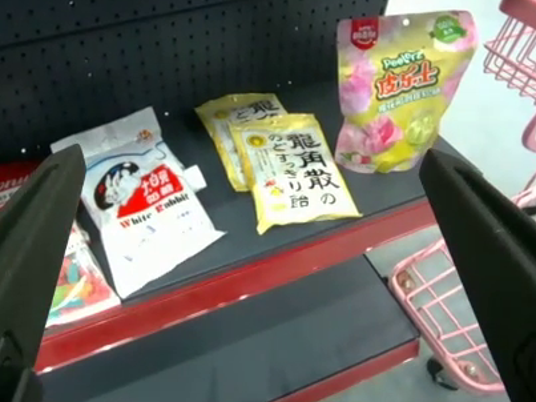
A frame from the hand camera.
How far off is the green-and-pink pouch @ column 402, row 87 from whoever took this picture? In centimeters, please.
The camera is 52.8 cm from the green-and-pink pouch @ column 402, row 87.
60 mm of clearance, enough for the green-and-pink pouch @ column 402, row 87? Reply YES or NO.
NO.
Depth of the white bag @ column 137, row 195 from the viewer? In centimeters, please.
About 51.5 cm.
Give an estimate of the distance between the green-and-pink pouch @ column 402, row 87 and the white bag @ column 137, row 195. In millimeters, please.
Close to 345 mm.
